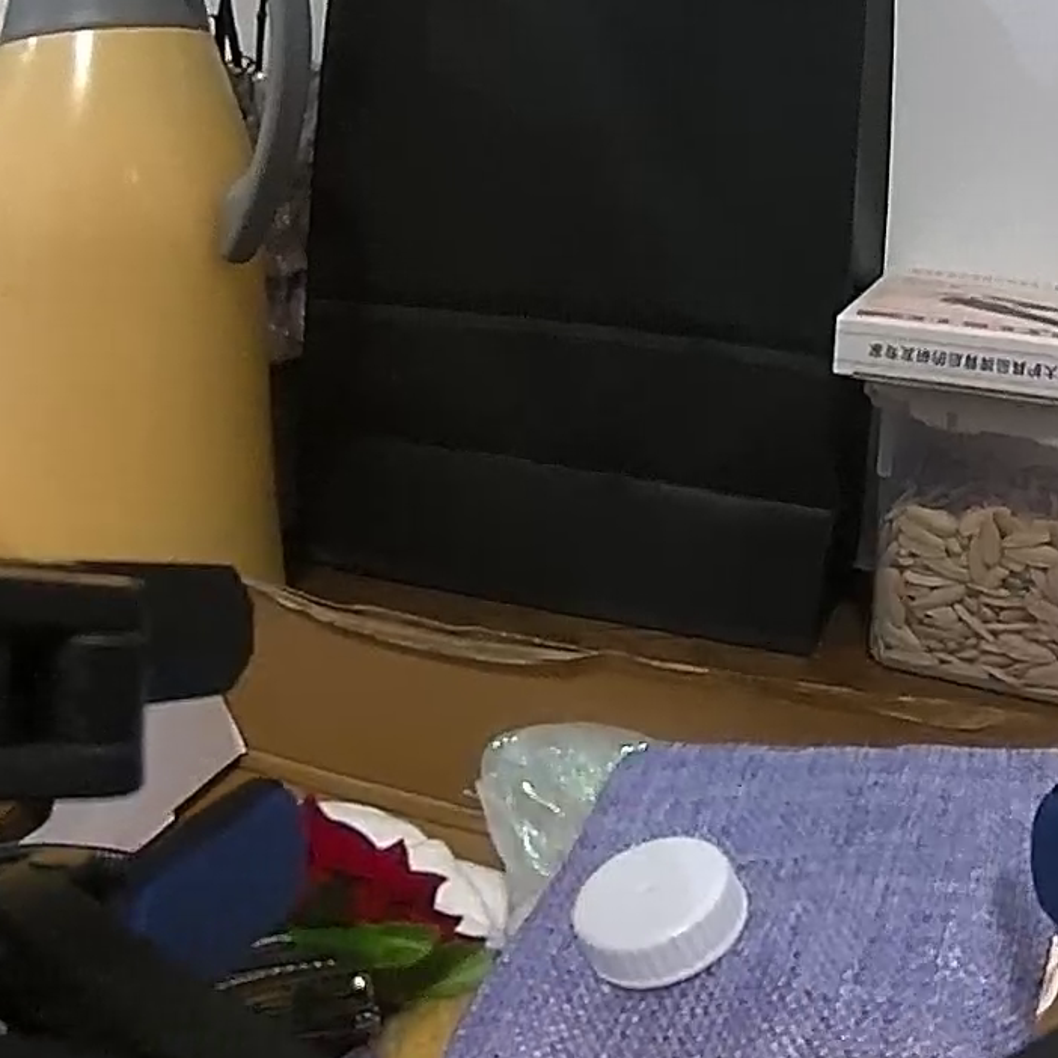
I'd like the distance from the camera to the jug at (x=112, y=189). Answer in centimeters.

Roughly 36.0 cm

Does the white cap at (x=656, y=911) fit in 1 cm of space side to side? Answer yes or no.

No

Depth reading at the white cap at (x=656, y=911) in centimeters?

Roughly 18.1 cm

From the camera, how far is the purple cloth at (x=882, y=965) in centimeters?

Roughly 16.4 cm

